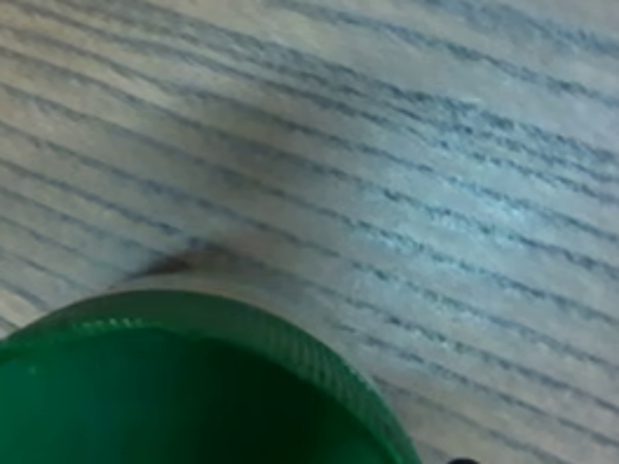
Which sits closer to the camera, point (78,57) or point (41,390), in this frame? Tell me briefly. Should be point (41,390).
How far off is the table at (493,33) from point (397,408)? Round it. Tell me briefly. Looks like 8 centimetres.
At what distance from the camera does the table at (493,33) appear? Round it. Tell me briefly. It's roughly 16 centimetres from the lens.
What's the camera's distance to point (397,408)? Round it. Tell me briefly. Roughly 16 centimetres from the viewpoint.
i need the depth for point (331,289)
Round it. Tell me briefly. 16 centimetres, roughly.
